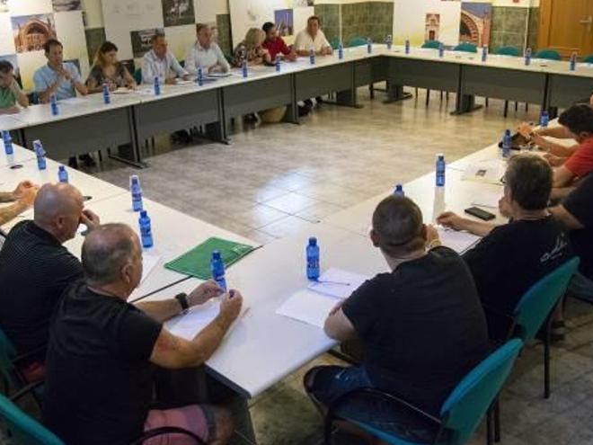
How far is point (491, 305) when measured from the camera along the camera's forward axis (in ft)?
9.23

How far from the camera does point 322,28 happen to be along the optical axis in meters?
11.7

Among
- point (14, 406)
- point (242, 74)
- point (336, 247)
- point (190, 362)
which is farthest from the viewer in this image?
point (242, 74)

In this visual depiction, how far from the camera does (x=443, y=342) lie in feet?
6.85

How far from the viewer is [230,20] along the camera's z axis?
10.1 metres

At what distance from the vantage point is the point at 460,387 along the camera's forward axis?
1979 mm

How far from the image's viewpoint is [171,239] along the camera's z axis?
3.43 metres

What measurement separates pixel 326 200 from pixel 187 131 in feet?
9.55

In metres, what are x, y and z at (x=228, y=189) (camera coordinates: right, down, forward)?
(-0.66, -0.32, 6.27)

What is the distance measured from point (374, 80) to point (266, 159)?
3.09m

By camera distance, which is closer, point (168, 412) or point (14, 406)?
point (14, 406)

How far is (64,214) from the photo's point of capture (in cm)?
263

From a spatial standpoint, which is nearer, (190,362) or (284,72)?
(190,362)

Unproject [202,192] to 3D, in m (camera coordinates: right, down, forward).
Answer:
(-0.90, -0.29, 6.19)

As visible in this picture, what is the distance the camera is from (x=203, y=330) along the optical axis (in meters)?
2.37

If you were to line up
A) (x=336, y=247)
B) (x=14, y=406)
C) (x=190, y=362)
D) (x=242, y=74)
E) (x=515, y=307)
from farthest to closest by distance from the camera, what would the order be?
(x=242, y=74)
(x=336, y=247)
(x=515, y=307)
(x=190, y=362)
(x=14, y=406)

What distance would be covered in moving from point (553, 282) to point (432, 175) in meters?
1.75

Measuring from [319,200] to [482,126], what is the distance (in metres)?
3.21

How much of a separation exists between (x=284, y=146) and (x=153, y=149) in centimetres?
157

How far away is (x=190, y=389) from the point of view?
2587 millimetres

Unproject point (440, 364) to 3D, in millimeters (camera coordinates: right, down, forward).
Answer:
(474, 466, 2115)

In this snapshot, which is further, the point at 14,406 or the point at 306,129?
the point at 306,129

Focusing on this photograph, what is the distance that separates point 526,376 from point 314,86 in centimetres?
603
